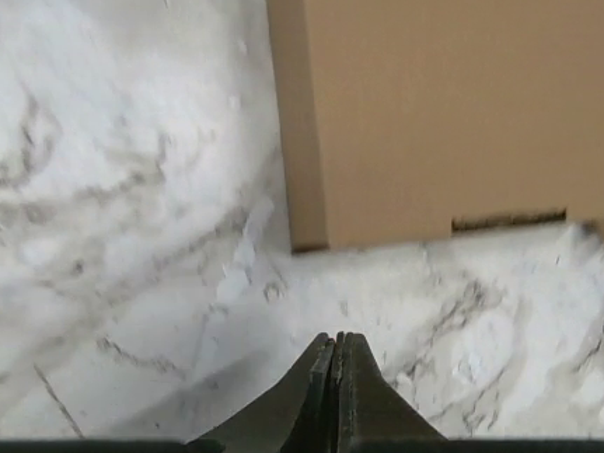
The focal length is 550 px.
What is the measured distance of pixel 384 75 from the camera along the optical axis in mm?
154

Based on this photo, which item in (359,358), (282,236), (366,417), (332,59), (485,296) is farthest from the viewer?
(485,296)

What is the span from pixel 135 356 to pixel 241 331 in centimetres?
3.1

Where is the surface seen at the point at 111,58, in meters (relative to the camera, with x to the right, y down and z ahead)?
(-0.051, -0.045, 0.159)

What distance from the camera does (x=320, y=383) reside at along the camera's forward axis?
0.101 metres

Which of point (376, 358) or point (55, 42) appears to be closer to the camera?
point (55, 42)

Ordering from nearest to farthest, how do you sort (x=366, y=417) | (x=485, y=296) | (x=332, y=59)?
(x=366, y=417)
(x=332, y=59)
(x=485, y=296)

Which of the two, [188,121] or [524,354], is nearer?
[188,121]

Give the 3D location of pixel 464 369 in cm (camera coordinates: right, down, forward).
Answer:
(6.1, 5.4, 19.9)

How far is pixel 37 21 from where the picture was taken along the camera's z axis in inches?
6.00

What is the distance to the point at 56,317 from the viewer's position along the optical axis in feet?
0.488

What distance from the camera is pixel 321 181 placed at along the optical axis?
0.145 meters

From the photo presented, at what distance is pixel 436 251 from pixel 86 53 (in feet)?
0.412

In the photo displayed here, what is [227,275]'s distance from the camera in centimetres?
16.7

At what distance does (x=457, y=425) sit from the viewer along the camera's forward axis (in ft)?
0.644

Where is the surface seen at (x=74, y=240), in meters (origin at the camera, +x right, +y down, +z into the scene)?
(-0.059, 0.004, 0.152)

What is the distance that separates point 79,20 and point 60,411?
0.338 feet

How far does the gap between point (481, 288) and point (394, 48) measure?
9.7 centimetres

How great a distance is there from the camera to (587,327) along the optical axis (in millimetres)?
226

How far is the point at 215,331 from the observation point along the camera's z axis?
164 mm

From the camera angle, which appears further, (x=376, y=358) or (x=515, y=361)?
(x=515, y=361)

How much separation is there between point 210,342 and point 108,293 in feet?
0.103

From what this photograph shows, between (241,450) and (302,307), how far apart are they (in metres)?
0.105
